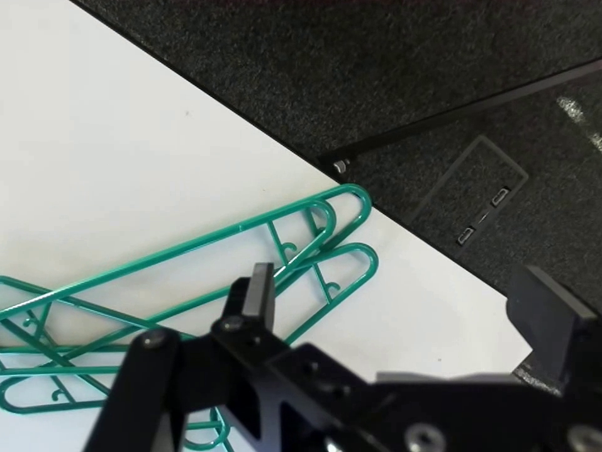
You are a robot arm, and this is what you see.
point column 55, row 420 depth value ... 486 millimeters
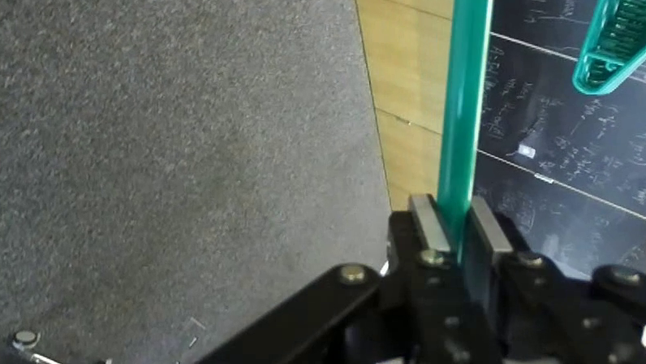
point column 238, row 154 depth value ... 2739 millimeters
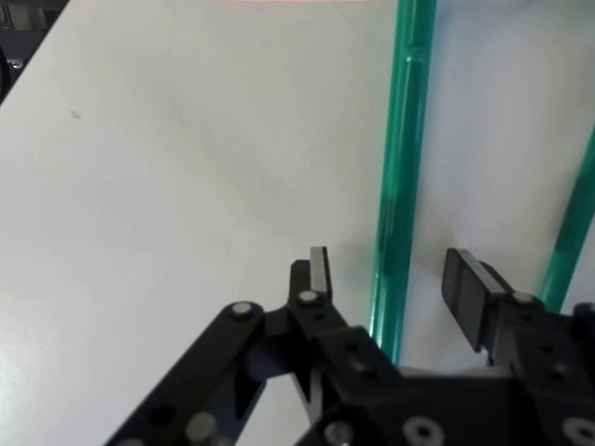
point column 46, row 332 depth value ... 213 millimeters
